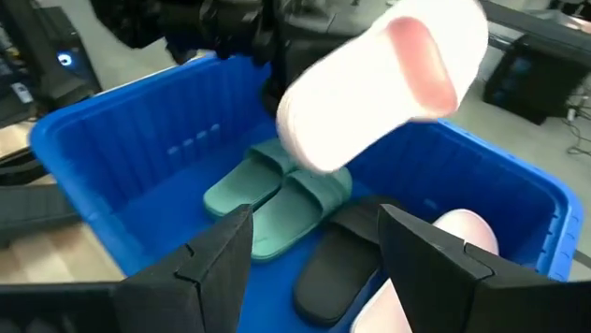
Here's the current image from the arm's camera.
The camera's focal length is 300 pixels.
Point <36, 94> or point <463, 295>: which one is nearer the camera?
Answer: point <463, 295>
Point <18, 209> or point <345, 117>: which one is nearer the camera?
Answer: point <345, 117>
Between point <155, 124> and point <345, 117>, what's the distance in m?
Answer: 0.375 metres
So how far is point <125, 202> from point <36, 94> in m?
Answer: 0.224 metres
